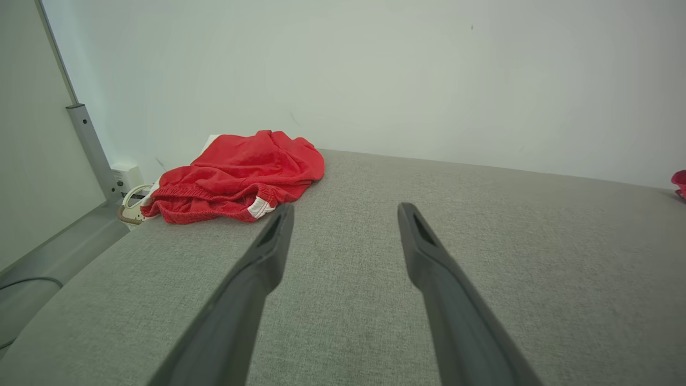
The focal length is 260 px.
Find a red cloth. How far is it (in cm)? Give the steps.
Pixel: (251, 180)
Edges: (159, 187), (323, 168)
Size in the image = sqrt((323 - 159)^2 + (187 - 168)^2) = 165 px
Real size ≈ 21.9 cm
Distance = focal length * real size / size in the image = 260 * 21.9 / 165 = 34.5 cm
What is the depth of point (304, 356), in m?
0.180
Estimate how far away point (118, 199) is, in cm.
79.4
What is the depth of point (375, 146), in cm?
65.9
